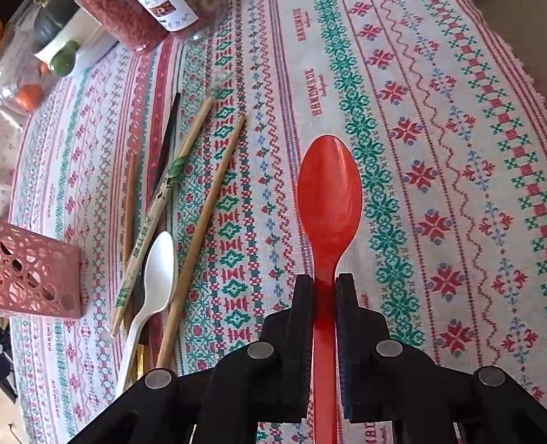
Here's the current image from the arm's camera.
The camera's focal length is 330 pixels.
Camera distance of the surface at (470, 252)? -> Approx. 141 millimeters.
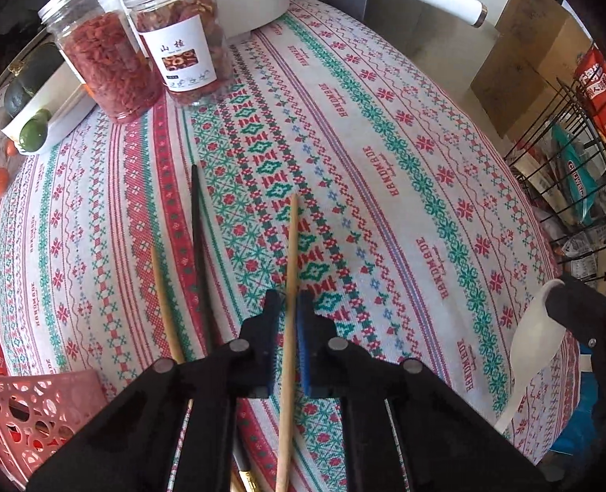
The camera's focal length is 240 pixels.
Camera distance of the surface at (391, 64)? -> Approx. 182 millimeters.
